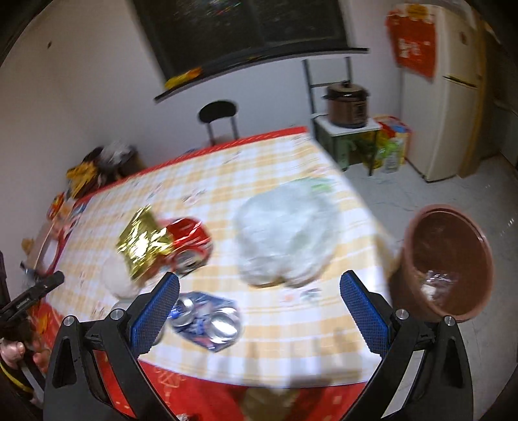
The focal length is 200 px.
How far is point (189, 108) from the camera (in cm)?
120.2
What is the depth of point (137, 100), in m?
1.066
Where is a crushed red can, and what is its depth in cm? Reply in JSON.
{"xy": [191, 239], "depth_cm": 35.7}
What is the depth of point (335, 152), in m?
1.206
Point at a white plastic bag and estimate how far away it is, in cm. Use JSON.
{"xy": [288, 227], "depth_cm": 24.8}
